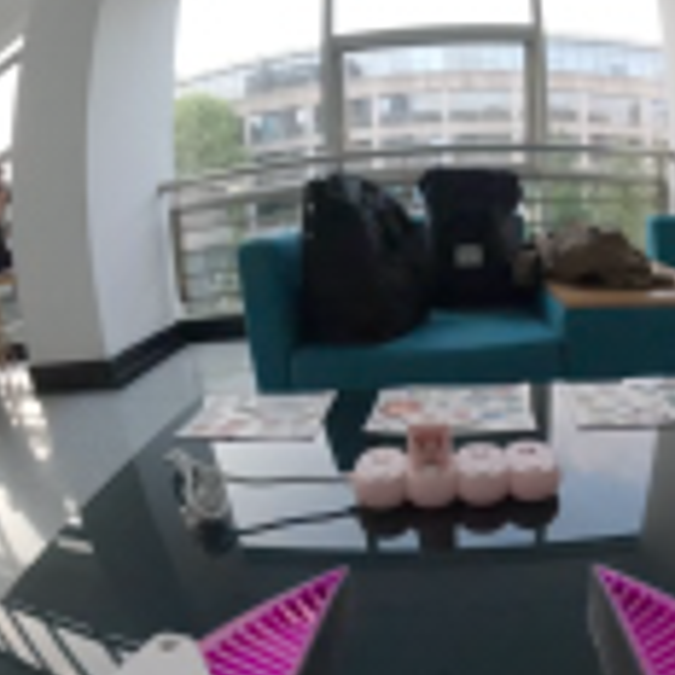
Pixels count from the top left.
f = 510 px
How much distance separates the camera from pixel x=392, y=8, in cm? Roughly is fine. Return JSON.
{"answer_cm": 283}

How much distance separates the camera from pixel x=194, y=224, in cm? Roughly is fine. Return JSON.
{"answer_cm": 342}

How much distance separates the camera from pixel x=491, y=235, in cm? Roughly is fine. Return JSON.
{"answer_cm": 138}

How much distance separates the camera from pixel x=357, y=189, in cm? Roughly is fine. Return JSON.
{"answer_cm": 114}

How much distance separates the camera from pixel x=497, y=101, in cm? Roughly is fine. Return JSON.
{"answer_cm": 285}

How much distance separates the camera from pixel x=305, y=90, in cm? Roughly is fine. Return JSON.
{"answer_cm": 312}

